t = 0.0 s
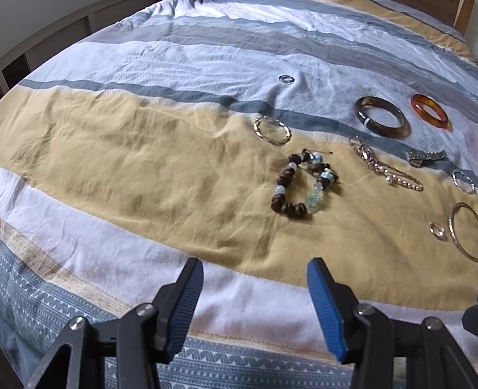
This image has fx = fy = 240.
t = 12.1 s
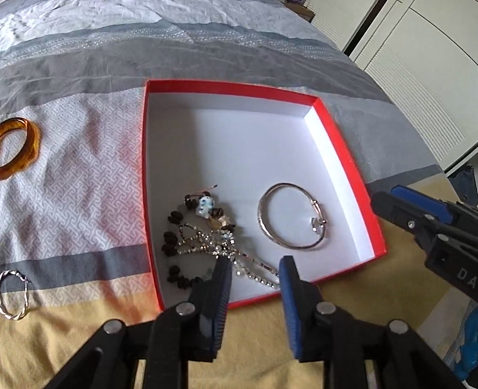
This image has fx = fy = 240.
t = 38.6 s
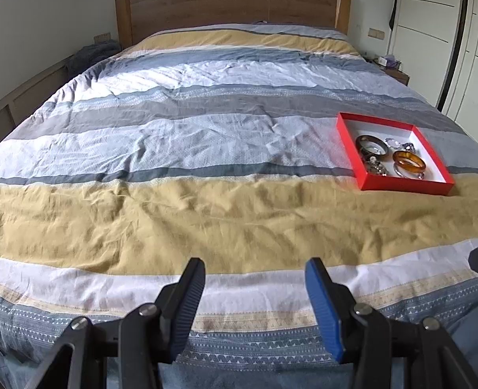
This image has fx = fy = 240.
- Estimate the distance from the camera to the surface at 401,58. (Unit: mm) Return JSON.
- {"result_mm": 1501}
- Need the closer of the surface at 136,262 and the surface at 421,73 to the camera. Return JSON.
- {"result": "surface at 136,262"}
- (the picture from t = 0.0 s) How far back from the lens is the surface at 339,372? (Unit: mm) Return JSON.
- {"result_mm": 104}
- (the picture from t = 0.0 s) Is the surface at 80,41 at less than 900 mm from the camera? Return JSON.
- {"result": true}
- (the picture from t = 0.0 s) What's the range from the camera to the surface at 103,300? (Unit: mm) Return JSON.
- {"result_mm": 142}
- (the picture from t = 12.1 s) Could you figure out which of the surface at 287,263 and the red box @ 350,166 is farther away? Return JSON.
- {"result": "red box @ 350,166"}
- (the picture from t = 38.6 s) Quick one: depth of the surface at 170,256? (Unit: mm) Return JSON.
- {"result_mm": 268}
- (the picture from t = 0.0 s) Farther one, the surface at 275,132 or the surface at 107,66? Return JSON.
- {"result": "surface at 107,66"}
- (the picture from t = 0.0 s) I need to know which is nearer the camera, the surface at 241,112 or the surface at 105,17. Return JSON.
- {"result": "surface at 241,112"}
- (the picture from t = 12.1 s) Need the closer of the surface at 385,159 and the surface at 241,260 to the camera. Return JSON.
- {"result": "surface at 241,260"}
